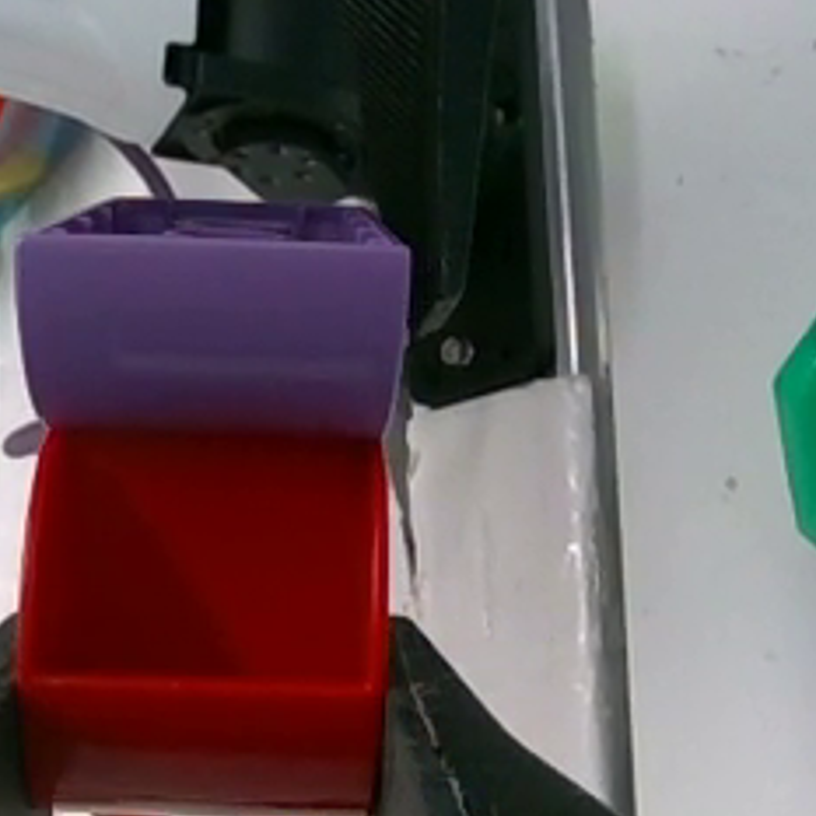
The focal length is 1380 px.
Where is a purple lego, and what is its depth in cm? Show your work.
Location: (190, 316)
Edge pixels: (20, 309), (405, 323)
Apparent size = √((405 - 20)² + (323 - 309)²) = 385 px
Physical size ≈ 3.1 cm
Distance from the camera = focal length · physical size / apparent size = 1380 · 3.1 / 385 = 11.1 cm
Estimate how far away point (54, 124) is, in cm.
82.4
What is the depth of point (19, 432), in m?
0.845
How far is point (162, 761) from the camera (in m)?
0.121
